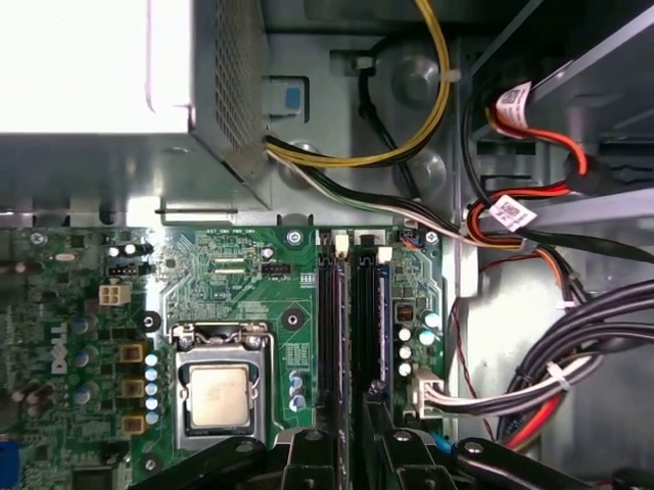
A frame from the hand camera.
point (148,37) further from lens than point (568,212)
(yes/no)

no

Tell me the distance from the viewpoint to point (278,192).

approx. 22.4 centimeters

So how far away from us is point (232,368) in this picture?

approx. 20.7 centimeters

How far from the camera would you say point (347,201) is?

approx. 21.2 centimeters

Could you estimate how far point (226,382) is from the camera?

approx. 20.7 centimeters

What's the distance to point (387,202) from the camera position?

approx. 21.3 centimeters

